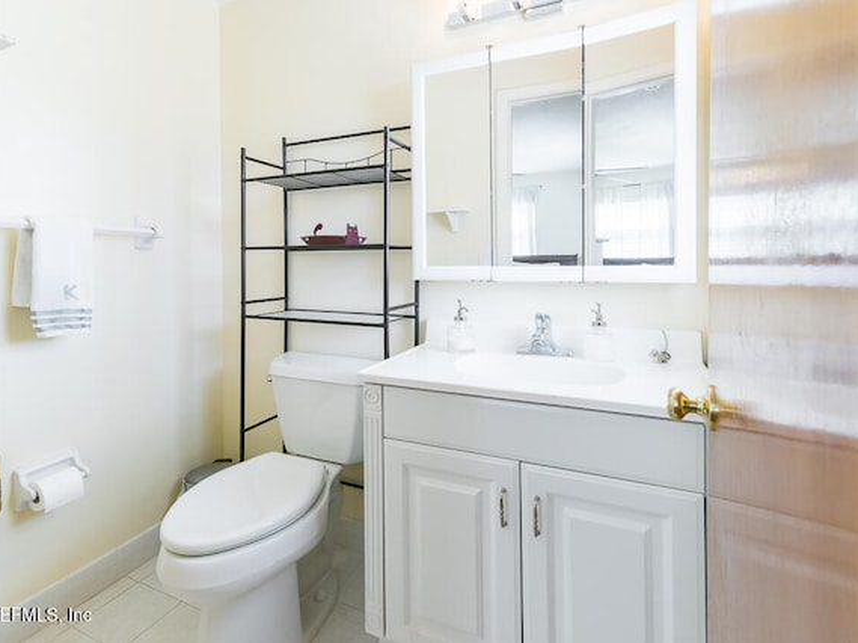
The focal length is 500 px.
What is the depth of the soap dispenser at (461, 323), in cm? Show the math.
Endpoints: (460, 299), (460, 351)
Actual size ≈ 17.9 cm
Apparent size = 351 - 299 = 52 px
Depth = focal length × actual size / apparent size = 500 × 17.9 / 52 = 172.1 cm
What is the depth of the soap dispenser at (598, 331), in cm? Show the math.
Endpoints: (598, 302), (598, 361)
Actual size ≈ 17.9 cm
Apparent size = 361 - 302 = 59 px
Depth = focal length × actual size / apparent size = 500 × 17.9 / 59 = 151.7 cm
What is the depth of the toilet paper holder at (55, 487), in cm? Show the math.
Endpoints: (14, 497), (89, 473)
Actual size ≈ 24.1 cm
Apparent size = √((89 - 14)² + (497 - 473)²) = 79 px
Depth = focal length × actual size / apparent size = 500 × 24.1 / 79 = 152.5 cm
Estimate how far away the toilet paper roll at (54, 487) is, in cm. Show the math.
Endpoints: (29, 504), (85, 477)
Actual size ≈ 19.1 cm
Apparent size = √((85 - 29)² + (504 - 477)²) = 62 px
Depth = focal length × actual size / apparent size = 500 × 19.1 / 62 = 154.0 cm
